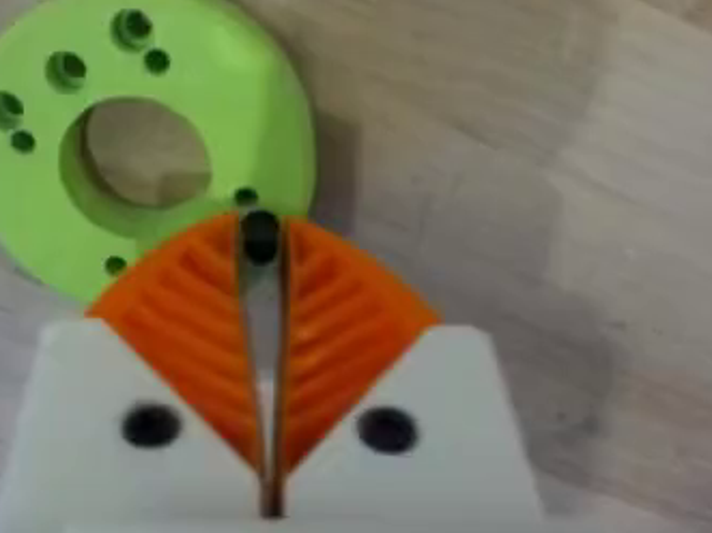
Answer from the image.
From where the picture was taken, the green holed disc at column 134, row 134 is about 21.0 centimetres away.
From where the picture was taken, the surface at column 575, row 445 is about 26.9 centimetres away.
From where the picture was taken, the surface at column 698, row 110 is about 22.1 centimetres away.
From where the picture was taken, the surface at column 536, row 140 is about 22.1 centimetres away.
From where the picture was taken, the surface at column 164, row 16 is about 17.8 centimetres away.
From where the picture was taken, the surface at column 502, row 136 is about 22.0 centimetres away.
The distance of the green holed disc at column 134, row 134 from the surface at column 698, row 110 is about 15.1 centimetres.
